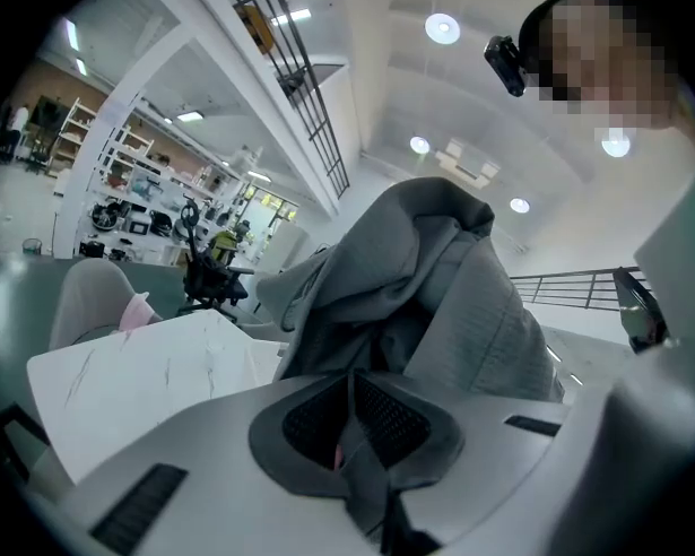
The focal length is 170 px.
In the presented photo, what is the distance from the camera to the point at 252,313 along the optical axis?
7.446 feet

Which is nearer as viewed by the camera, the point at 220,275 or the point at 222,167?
the point at 220,275

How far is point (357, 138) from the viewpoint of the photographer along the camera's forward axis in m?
4.31

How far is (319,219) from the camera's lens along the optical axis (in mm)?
5421

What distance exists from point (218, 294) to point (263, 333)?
2.726ft

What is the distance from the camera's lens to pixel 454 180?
13.996 feet

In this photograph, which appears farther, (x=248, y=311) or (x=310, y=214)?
(x=310, y=214)

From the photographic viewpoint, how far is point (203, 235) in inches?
82.44

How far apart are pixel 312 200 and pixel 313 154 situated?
2.45m

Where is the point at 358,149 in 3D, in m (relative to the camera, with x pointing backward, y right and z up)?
(-4.717, 0.336, 4.078)

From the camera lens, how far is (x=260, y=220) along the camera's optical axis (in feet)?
19.36

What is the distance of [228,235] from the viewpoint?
1.93 metres

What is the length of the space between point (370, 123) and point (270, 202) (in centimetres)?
433.5

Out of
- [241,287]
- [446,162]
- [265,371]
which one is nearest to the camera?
[265,371]

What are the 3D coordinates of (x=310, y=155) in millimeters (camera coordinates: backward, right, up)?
(-3005, -758, 2470)

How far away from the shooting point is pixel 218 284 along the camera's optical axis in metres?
1.41

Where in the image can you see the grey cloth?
(444, 296)

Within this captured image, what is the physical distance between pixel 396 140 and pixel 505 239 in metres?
4.69
